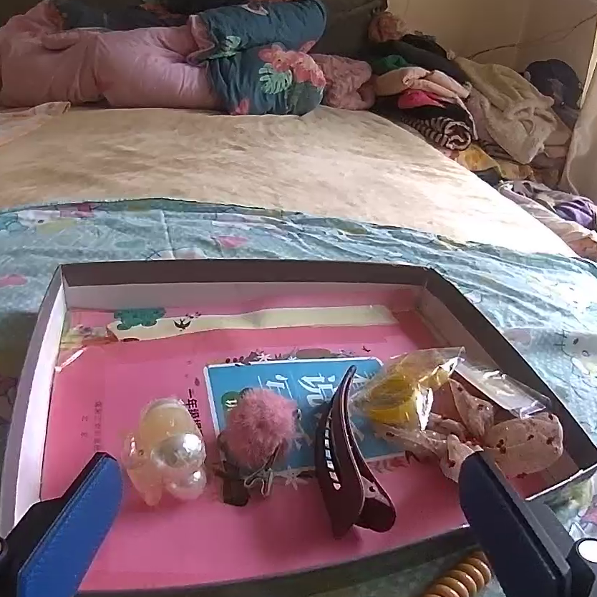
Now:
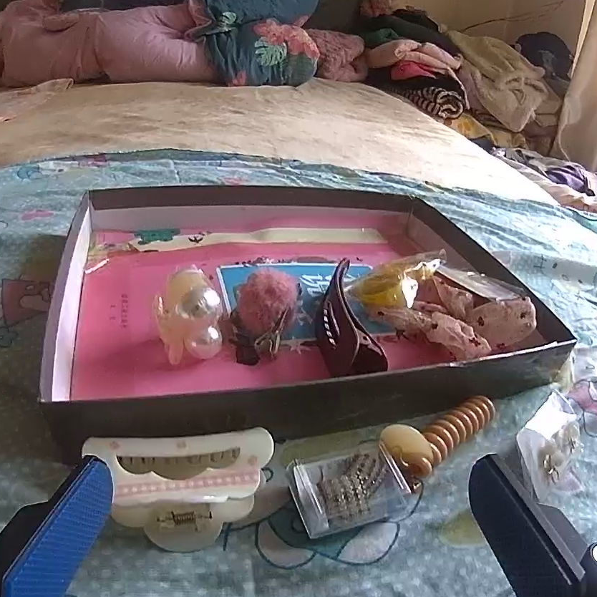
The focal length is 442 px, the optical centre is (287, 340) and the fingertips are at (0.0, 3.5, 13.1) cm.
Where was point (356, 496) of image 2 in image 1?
out of view
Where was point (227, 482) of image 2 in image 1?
out of view
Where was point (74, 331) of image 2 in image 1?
[41, 454]
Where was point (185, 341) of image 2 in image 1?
[163, 483]
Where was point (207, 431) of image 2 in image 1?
out of view
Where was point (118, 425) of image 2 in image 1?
out of view
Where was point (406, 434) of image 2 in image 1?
out of view
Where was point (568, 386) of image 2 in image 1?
[587, 502]
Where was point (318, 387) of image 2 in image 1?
[312, 571]
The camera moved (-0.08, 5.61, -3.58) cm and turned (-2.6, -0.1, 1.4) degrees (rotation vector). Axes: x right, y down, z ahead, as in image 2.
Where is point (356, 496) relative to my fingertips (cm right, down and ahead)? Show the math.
In image 1: out of view, so can't triangulate
Estimated depth ~ 16.6 cm
Right of the camera ~ 2.7 cm
Down from the camera ~ 6.2 cm
Offset = (right, down, depth) - fingertips = (2.7, 6.2, 16.6) - (0.0, 3.5, 13.1) = (2.7, 2.7, 3.5) cm
Between the fingers? no
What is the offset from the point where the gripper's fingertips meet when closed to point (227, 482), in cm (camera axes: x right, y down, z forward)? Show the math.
In image 1: out of view, so can't triangulate
Estimated depth ~ 15.7 cm
Right of the camera ~ -2.2 cm
Down from the camera ~ 5.3 cm
Offset = (right, down, depth) - fingertips = (-2.2, 5.3, 15.7) - (0.0, 3.5, 13.1) = (-2.2, 1.8, 2.6) cm
Between the fingers? no
